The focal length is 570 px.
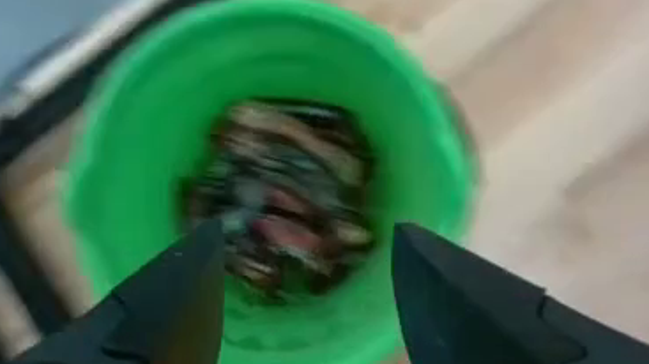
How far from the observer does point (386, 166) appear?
30.9cm

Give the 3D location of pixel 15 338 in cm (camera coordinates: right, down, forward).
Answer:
(-20.9, 10.6, 37.0)

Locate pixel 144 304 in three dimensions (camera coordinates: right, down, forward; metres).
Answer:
(-0.022, 0.015, 0.070)

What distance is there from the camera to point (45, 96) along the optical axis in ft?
1.212

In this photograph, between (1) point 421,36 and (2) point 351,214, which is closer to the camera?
(2) point 351,214

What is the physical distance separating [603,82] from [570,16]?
0.046m

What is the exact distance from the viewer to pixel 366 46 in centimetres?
24.0

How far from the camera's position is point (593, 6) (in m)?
0.372

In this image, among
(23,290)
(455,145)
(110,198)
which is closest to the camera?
(455,145)

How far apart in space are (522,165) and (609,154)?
51mm

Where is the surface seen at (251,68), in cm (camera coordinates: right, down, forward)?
(-3.8, -5.9, 29.2)

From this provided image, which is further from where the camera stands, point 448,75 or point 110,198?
point 448,75

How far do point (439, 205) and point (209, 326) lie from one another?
16.7 cm

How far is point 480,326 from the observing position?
76 millimetres

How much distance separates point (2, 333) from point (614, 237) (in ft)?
1.301

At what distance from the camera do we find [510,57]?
372mm

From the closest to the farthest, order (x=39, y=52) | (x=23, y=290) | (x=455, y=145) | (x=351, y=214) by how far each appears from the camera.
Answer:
1. (x=455, y=145)
2. (x=351, y=214)
3. (x=23, y=290)
4. (x=39, y=52)

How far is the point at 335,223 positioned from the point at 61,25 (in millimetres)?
1164

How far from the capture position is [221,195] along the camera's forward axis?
327 mm

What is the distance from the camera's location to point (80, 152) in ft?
0.788

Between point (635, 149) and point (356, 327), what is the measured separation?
0.224m

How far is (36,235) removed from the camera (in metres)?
0.375

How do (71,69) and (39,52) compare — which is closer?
(71,69)
